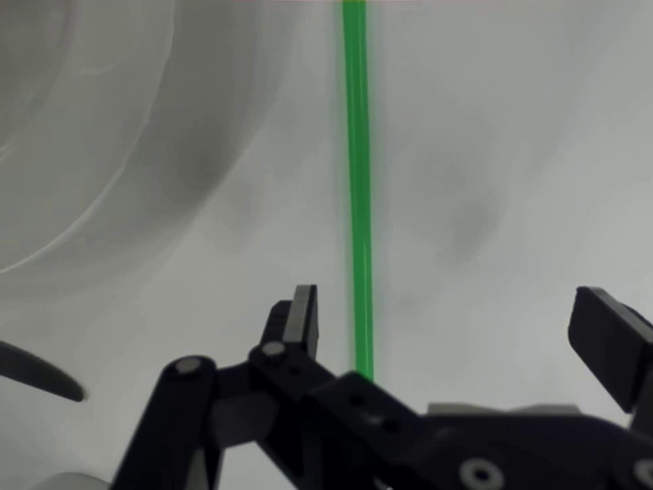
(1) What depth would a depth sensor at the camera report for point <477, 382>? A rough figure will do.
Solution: 21 cm
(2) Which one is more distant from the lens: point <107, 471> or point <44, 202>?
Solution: point <107, 471>
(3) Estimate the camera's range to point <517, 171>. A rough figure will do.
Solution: 18 cm
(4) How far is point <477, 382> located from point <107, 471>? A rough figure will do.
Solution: 19 cm
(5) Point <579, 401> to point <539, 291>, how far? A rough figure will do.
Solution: 6 cm
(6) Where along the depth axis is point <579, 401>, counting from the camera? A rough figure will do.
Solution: 21 cm
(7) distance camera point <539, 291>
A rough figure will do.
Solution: 20 cm
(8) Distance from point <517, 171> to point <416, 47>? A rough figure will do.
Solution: 6 cm
